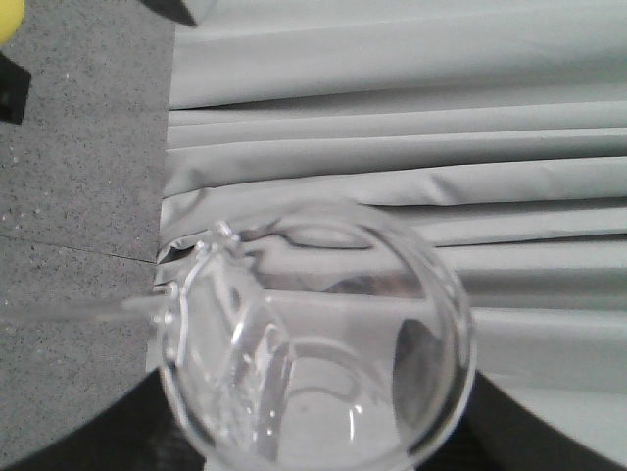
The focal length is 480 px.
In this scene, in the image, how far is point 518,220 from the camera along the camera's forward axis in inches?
21.35

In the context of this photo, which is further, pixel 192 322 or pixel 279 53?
pixel 279 53

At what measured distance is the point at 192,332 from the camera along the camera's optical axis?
86 mm

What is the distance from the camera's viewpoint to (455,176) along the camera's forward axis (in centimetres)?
55.1

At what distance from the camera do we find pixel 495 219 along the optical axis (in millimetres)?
548

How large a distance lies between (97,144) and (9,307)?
0.598 ft

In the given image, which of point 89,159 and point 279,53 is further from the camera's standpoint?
point 279,53

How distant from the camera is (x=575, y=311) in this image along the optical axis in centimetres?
52.5

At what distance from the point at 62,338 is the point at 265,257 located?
0.395 m

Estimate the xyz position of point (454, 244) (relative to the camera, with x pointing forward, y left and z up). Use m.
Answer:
(0.550, -0.157, -0.022)

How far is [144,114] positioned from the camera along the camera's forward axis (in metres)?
0.573

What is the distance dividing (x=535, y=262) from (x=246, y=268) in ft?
1.617

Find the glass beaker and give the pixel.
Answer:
(313, 339)

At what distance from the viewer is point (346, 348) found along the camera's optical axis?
3.88 inches

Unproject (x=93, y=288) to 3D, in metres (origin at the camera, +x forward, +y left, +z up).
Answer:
(0.477, 0.221, -0.063)

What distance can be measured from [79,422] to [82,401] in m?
0.019

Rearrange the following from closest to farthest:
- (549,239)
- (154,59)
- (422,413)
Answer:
1. (422,413)
2. (549,239)
3. (154,59)

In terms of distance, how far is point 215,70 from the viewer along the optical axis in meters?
0.644
